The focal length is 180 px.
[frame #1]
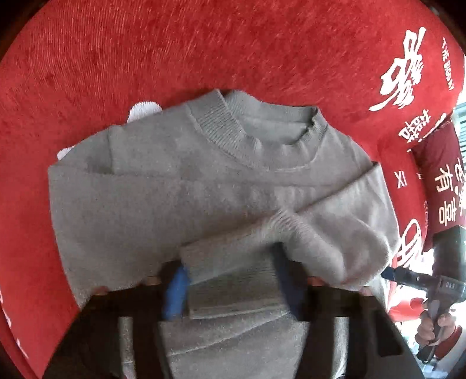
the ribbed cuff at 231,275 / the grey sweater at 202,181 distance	3.5 in.
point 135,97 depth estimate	5.4 in.
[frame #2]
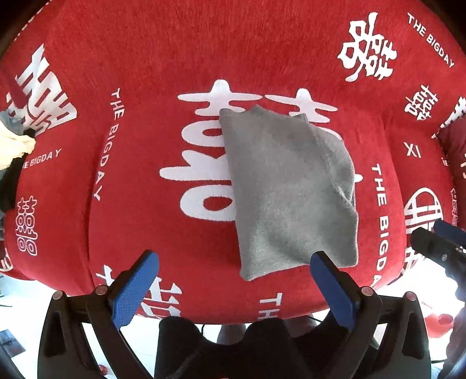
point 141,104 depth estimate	15.2 in.
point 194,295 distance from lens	11.0 in.
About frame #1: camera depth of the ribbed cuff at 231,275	5.2 in.
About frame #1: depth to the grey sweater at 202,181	6.7 in.
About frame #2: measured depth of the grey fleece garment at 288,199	10.3 in.
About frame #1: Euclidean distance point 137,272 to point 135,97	6.1 in.
